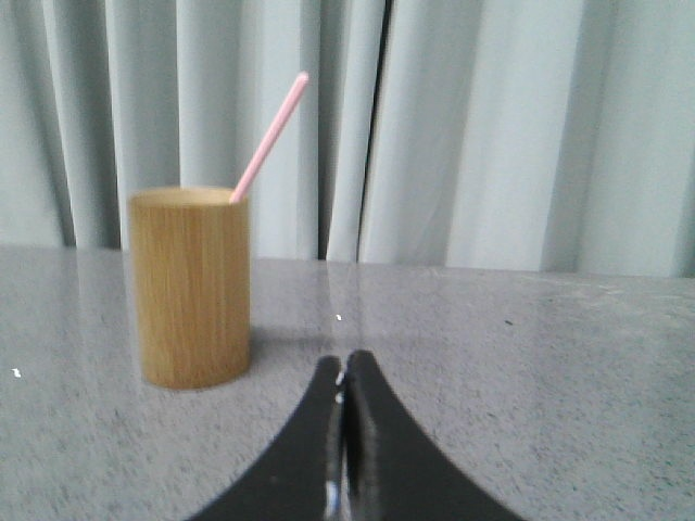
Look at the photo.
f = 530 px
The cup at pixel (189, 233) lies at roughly 34.3 cm from the camera.
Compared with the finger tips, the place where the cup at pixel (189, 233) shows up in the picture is higher.
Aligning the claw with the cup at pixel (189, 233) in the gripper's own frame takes 10.4 cm to the left and 4.1 cm down.
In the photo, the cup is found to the left of the gripper.
